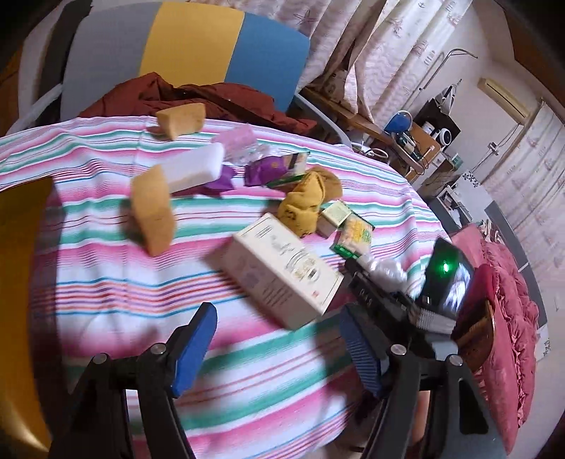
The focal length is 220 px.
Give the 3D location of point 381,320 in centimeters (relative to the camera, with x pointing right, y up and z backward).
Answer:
(9.3, -6.5, -17.0)

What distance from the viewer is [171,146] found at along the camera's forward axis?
0.959ft

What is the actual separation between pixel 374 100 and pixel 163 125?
1.58 metres

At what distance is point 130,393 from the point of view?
10.9 centimetres

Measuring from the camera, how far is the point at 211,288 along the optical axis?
19.5cm

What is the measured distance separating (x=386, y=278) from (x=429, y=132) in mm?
2505

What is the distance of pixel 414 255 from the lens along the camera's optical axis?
35.7cm

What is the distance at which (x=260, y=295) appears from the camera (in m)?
0.20

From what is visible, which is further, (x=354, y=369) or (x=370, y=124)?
(x=370, y=124)

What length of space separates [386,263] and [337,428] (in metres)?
0.20

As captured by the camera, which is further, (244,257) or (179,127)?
(179,127)

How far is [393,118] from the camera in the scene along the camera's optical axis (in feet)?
4.96

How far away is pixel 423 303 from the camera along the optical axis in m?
0.15

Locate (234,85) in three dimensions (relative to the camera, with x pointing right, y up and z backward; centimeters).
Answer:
(-12.8, 48.7, -51.2)

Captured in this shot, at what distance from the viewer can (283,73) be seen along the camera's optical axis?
0.81m

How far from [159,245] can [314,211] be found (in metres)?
0.19

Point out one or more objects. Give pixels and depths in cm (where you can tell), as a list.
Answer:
- cream carton (282, 272): 17.5 cm
- red cushion (501, 339)
- red garment (197, 97): 45.3 cm
- gold tray (17, 282)
- white block (194, 167): 21.8 cm

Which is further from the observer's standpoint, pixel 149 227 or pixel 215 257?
pixel 215 257
